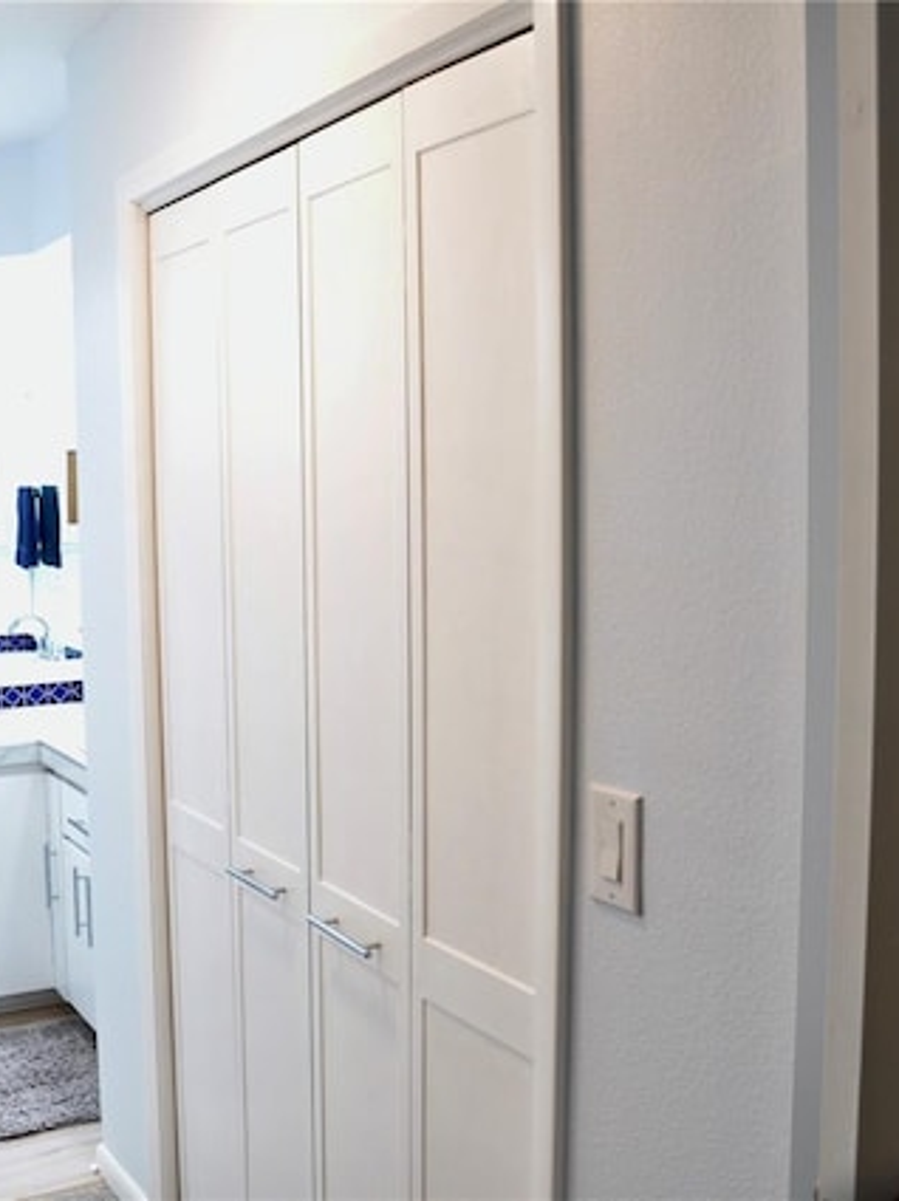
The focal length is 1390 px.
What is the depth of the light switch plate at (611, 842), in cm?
133.5
